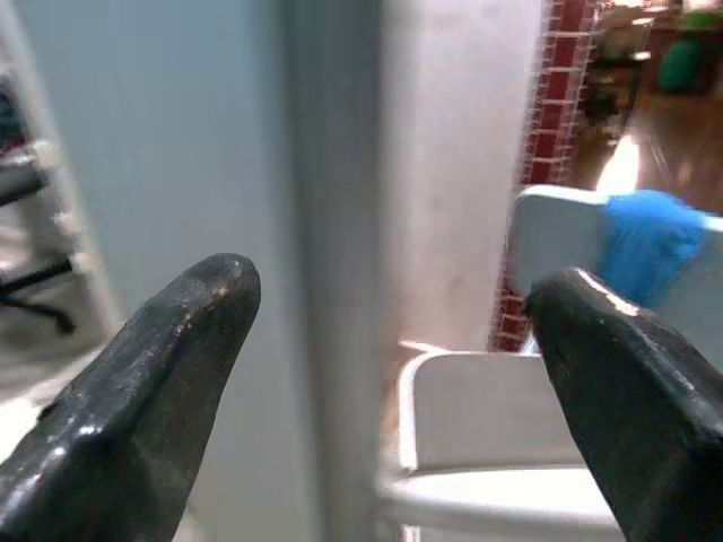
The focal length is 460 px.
> I'd like to know the distance between the spot at (x=489, y=108) and the red brick wall at (x=559, y=68). I need it in cm. Number only.
13.0
> hey which is further back, the red brick wall at (x=559, y=68) or the spot at (x=591, y=356)
red brick wall at (x=559, y=68)
> Depth to the spot at (x=489, y=108), please. I need it in cm. Number only.
83.5
